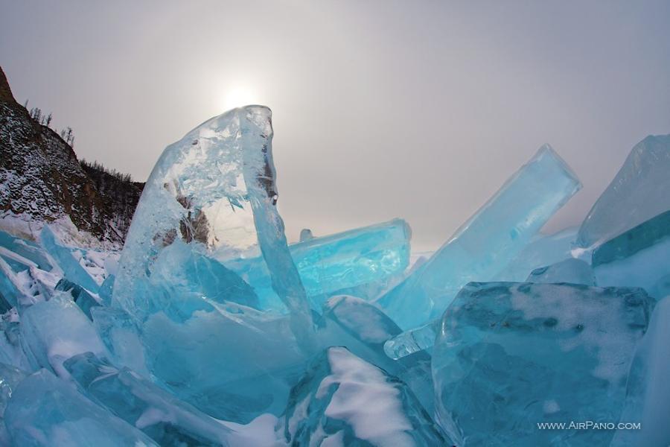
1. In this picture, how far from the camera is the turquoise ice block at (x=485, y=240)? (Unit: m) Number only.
2.45
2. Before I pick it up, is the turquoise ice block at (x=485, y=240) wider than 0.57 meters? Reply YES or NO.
NO
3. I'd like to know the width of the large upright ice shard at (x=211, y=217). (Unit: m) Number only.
0.81
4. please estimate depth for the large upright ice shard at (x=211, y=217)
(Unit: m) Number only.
2.20
